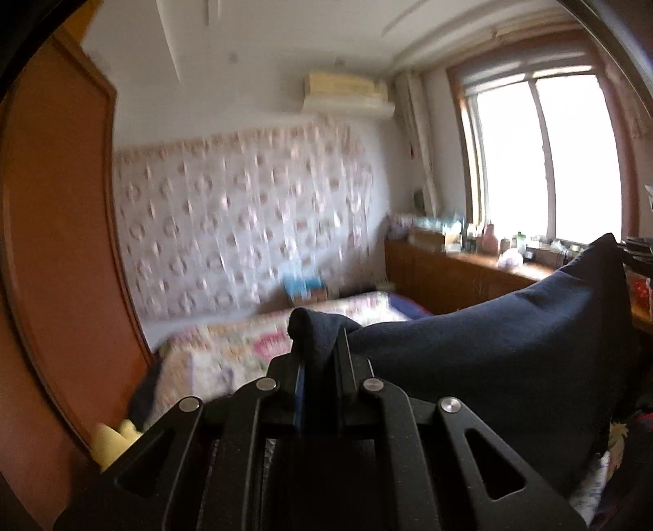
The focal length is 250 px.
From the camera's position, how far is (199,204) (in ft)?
5.682

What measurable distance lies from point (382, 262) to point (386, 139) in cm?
121.0

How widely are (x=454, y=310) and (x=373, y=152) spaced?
1.550 metres

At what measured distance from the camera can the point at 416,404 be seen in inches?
2.84

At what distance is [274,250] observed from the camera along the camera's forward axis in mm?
2043

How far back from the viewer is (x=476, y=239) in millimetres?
1683

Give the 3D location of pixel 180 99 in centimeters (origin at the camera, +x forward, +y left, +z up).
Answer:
(145.3, 115.2, 143.3)

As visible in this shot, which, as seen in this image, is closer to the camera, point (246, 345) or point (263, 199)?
point (246, 345)

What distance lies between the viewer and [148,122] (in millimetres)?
1403

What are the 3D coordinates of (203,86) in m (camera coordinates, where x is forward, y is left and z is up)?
(1.489, 0.970, 1.559)

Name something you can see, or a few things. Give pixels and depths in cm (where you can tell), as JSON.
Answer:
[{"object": "navy garment", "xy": [510, 339]}, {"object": "floral bed", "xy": [229, 351], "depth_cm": 113.1}]

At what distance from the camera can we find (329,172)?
6.640ft

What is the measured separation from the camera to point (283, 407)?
0.074 m

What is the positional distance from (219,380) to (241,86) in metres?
2.125

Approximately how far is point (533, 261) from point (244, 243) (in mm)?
2156

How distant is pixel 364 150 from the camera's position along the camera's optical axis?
2.090 metres

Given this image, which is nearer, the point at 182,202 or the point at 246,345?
the point at 246,345

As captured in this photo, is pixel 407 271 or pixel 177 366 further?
pixel 407 271
